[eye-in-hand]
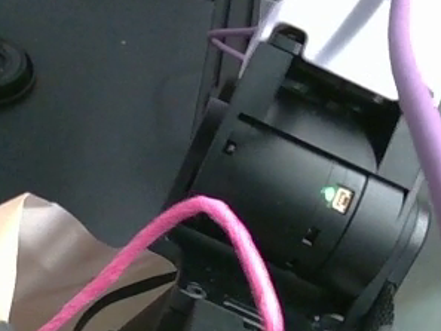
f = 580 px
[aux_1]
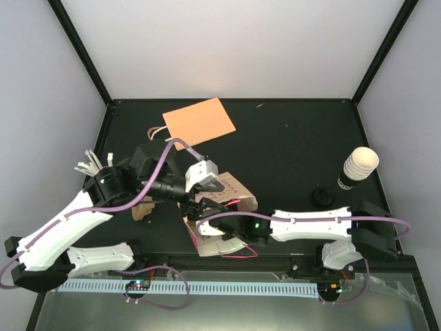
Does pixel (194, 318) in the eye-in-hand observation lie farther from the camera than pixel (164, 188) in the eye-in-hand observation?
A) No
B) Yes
A
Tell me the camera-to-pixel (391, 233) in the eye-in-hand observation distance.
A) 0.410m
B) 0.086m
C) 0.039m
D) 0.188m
D
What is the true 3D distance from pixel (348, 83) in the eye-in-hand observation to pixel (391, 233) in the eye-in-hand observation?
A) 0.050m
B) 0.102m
A
